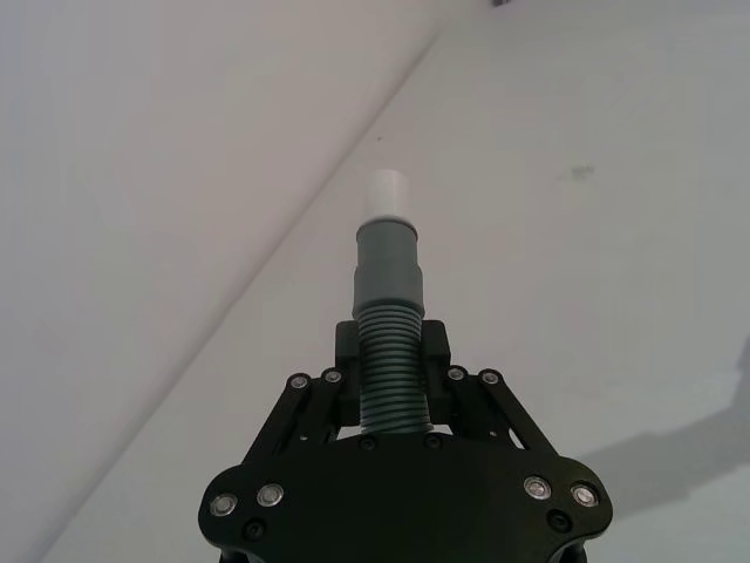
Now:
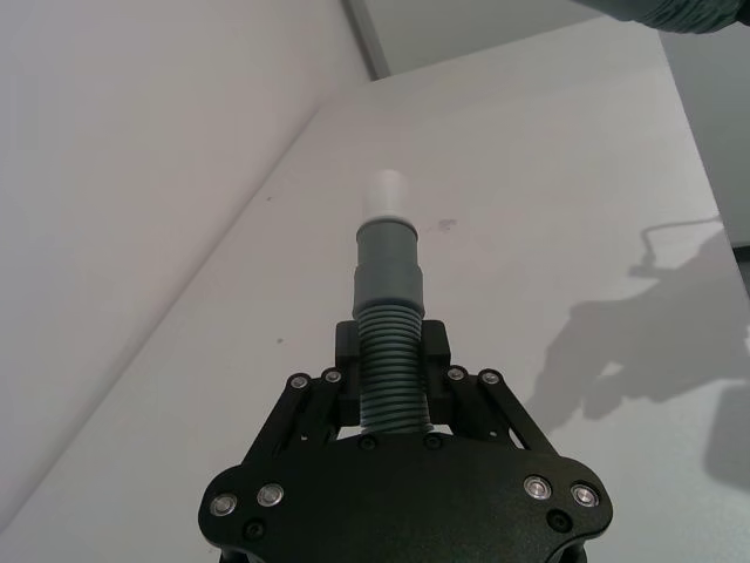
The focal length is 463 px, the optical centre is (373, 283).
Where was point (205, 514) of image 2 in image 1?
on the gripper
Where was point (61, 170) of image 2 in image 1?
[143, 82]
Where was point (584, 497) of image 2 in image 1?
on the gripper
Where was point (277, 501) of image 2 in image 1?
on the gripper
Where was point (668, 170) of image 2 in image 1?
out of view
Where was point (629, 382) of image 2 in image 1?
out of view
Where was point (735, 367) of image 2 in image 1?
out of view
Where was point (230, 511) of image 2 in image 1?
on the gripper
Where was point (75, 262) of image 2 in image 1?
[157, 182]
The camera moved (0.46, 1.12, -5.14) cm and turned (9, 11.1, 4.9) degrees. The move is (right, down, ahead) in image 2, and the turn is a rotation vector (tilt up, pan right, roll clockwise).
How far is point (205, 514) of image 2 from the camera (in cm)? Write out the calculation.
In image 1: it moves with the camera, so can't triangulate
Estimated depth ≈ 9.9 cm
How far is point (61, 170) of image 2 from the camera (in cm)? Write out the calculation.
In image 1: (143, 82)
Lens distortion: small
With the camera's turn undone = (143, 82) rotated by (-9, -11.1, -4.9) degrees = (19, 169)
Parallax in x = 19 − 61 = -42 px
Pixels from centre = 19 − 373 = -354 px
Depth = (focal length × move right − pixels from centre × move ahead) / parallax = (463 × 0.46 − (-354) × (-5.14)) / (-42) = (212.98 − 1819.56) / (-42) = -1606.58 / (-42) = 38.3 cm
